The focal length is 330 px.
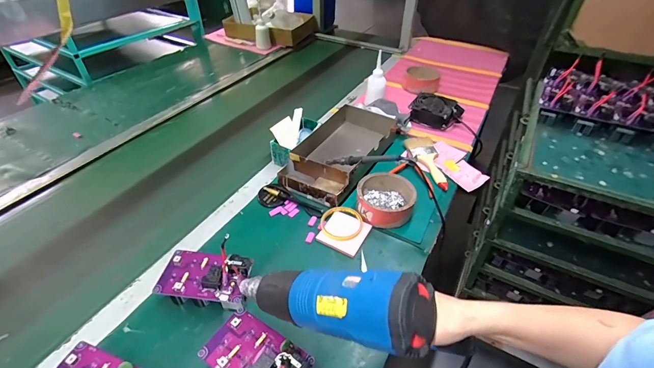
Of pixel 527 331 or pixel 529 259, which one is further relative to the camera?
pixel 529 259

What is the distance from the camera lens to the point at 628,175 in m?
0.752

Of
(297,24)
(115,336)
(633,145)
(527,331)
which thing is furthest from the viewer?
(297,24)

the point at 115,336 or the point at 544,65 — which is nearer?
the point at 115,336

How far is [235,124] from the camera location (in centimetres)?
102.8

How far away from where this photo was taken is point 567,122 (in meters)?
0.879

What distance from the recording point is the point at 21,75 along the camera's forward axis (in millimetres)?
1649

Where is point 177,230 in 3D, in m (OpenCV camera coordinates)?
(-0.321, 0.099, 0.714)

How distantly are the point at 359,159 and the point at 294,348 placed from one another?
43.6 centimetres

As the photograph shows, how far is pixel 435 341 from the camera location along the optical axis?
34.0cm

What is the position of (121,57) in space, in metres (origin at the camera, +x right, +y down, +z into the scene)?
(-1.106, -0.681, 1.792)

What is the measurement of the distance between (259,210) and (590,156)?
789 millimetres

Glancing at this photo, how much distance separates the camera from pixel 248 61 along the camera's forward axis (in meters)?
1.513

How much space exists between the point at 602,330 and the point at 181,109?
110.5 centimetres

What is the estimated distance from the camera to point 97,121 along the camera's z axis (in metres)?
0.989

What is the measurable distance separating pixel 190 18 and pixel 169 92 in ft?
1.726

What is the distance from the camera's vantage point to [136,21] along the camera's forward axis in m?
1.905

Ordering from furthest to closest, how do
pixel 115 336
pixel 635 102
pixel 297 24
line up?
1. pixel 297 24
2. pixel 635 102
3. pixel 115 336

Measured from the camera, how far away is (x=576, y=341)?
0.334 meters

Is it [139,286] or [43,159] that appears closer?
[139,286]

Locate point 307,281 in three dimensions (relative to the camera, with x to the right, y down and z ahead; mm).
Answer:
(-22, 114, 390)

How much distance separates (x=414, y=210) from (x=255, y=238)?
1.110ft

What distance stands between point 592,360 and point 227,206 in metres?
0.640
